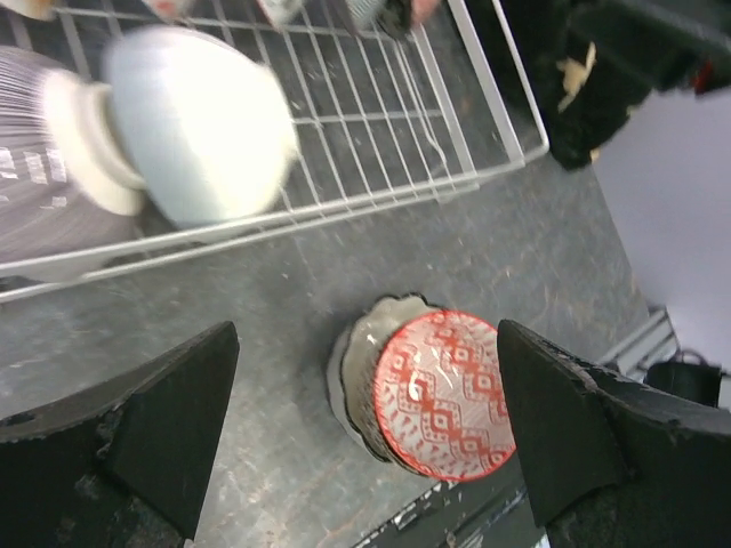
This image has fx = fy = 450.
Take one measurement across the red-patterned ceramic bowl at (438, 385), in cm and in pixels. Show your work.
Real size ≈ 11.4 cm
Edges: (426, 314), (453, 479)
Size in the image = sqrt((453 - 426)^2 + (479 - 314)^2) = 167 px
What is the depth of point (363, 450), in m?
0.368
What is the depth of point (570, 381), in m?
0.094
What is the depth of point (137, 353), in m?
0.291
